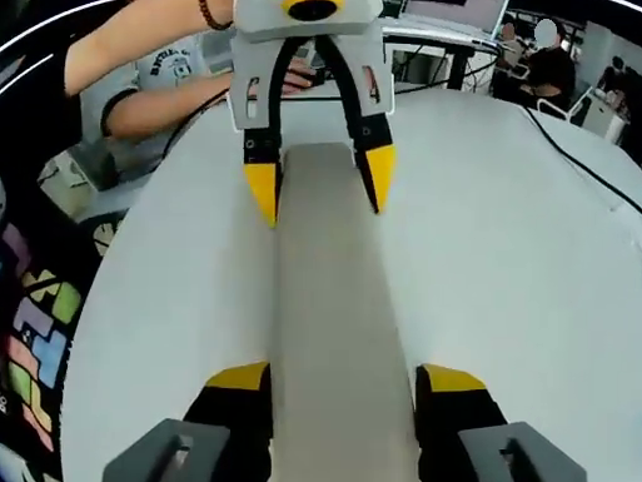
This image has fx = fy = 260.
Prompt: how far is the spot at pixel (210, 235) from the spot at pixel (346, 246) in real life
Tell me briefly.
Response: Straight line: 10.9 cm.

Prompt: I'm checking: the spot at pixel (263, 377) further than 4 cm from the camera?
Response: Yes.

Prompt: Please estimate how far the spot at pixel (403, 302) lies from the spot at pixel (404, 247). Tell me briefly.
Response: Best guess: 4.1 cm.

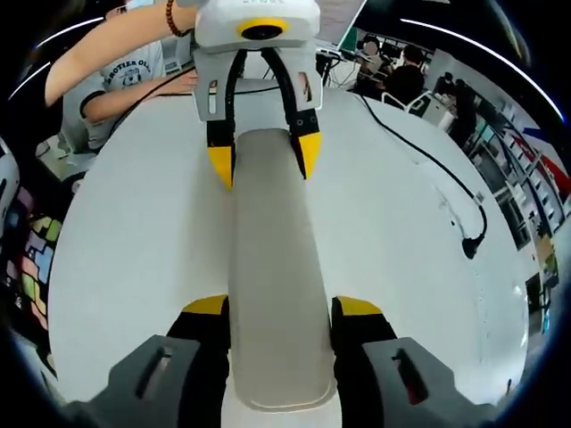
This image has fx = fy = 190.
Prompt: how far is the spot at pixel (399, 159) from the spot at pixel (307, 102) in real life
Tell me briefly.
Response: Straight line: 23.8 cm.

Prompt: I'm checking: the spot at pixel (307, 102) further than 10 cm from the camera?
Response: Yes.

Prompt: Please estimate how far the spot at pixel (344, 78) lies from the spot at pixel (155, 322). Tell me briefly.
Response: Best guess: 205.8 cm.

